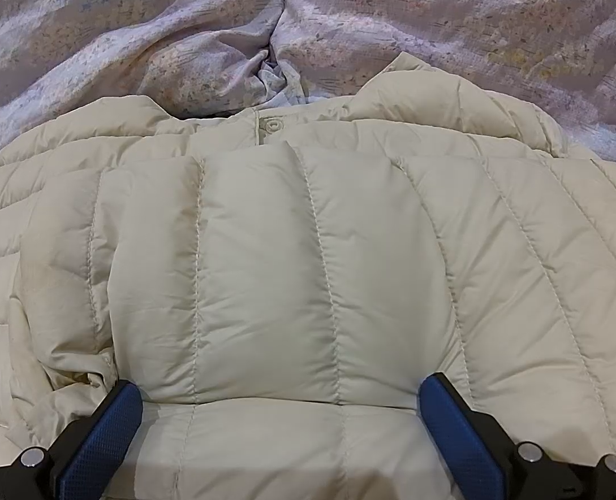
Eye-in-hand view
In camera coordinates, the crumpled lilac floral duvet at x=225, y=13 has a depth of 223 millimeters.
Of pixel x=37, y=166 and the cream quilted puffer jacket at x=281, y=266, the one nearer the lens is the cream quilted puffer jacket at x=281, y=266.
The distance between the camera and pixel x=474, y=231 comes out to 126 millimeters.
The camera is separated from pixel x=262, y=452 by 78 millimeters.
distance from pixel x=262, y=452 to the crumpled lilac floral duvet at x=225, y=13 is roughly 284 millimeters
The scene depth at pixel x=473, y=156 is 174 millimeters.
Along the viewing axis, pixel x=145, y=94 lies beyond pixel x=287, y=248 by 121 millimeters.
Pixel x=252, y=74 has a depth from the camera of 252 millimeters.
